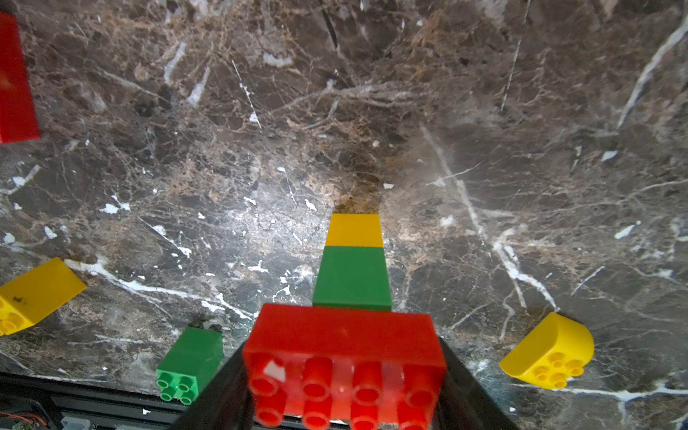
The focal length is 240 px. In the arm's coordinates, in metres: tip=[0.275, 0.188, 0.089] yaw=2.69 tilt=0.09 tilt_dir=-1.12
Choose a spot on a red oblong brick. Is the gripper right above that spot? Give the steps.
Red oblong brick: at (344, 357)
Going straight down, the gripper lands at: (344, 351)
Gap right in the picture ≈ 0.001 m
Gap up in the picture ≈ 0.017 m, after correcting for the viewing angle (in raw pixels, the point is below the landing spot)
Picture right, in the arm's axes = (cos(yaw), sin(yaw)) = (cos(2.69), sin(2.69)) = (-0.900, 0.436)
Picture up, in the arm's axes = (-sin(yaw), cos(yaw)) = (-0.436, -0.900)
Move = gap right × picture right + gap up × picture up = 0.001 × (-0.900, 0.436) + 0.017 × (-0.436, -0.900) = (-0.008, -0.015) m
New position = tip + move = (0.275, 0.188) + (-0.008, -0.015) = (0.267, 0.173) m
Length of the move = √((-0.008)² + (-0.015)²) = 0.017 m
Lined up (within 0.02 m)? 0.017 < 0.02, so yes
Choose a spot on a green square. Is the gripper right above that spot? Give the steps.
Green square: at (352, 277)
Going straight down, the gripper lands at: (344, 351)
Gap right in the picture ≈ 0.002 m
Gap up in the picture ≈ 0.017 m
Picture right, in the arm's axes = (cos(yaw), sin(yaw)) = (cos(2.69), sin(2.69)) = (-0.900, 0.436)
Picture up, in the arm's axes = (-sin(yaw), cos(yaw)) = (-0.436, -0.900)
Move = gap right × picture right + gap up × picture up = 0.002 × (-0.900, 0.436) + 0.017 × (-0.436, -0.900) = (-0.009, -0.014) m
New position = tip + move = (0.275, 0.188) + (-0.009, -0.014) = (0.266, 0.174) m
Length of the move = √((-0.009)² + (-0.014)²) = 0.017 m
Lined up (within 0.02 m)? 0.017 < 0.02, so yes
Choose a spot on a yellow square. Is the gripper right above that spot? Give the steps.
Yellow square: at (353, 229)
Going straight down, the gripper lands at: (344, 351)
Gap right in the picture ≈ 0.001 m
Gap up in the picture ≈ 0.019 m
Picture right, in the arm's axes = (cos(yaw), sin(yaw)) = (cos(2.69), sin(2.69)) = (-0.900, 0.436)
Picture up, in the arm's axes = (-sin(yaw), cos(yaw)) = (-0.436, -0.900)
Move = gap right × picture right + gap up × picture up = 0.001 × (-0.900, 0.436) + 0.019 × (-0.436, -0.900) = (-0.009, -0.017) m
New position = tip + move = (0.275, 0.188) + (-0.009, -0.017) = (0.266, 0.171) m
Length of the move = √((-0.009)² + (-0.017)²) = 0.019 m
Lined up (within 0.02 m)? 0.019 < 0.02, so yes
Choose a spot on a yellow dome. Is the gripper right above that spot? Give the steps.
Yellow dome: at (549, 353)
Going straight down, the gripper lands at: (344, 351)
Gap right in the picture ≈ 0.146 m
Gap up in the picture ≈ -0.074 m
Picture right, in the arm's axes = (cos(yaw), sin(yaw)) = (cos(2.69), sin(2.69)) = (-0.900, 0.436)
Picture up, in the arm's axes = (-sin(yaw), cos(yaw)) = (-0.436, -0.900)
Move = gap right × picture right + gap up × picture up = 0.146 × (-0.900, 0.436) + (-0.074) × (-0.436, -0.900) = (-0.099, 0.130) m
New position = tip + move = (0.275, 0.188) + (-0.099, 0.130) = (0.176, 0.318) m
Length of the move = √((-0.099)² + 0.130²) = 0.163 m
Lined up (within 0.02 m)? 0.163 ≥ 0.02, so no
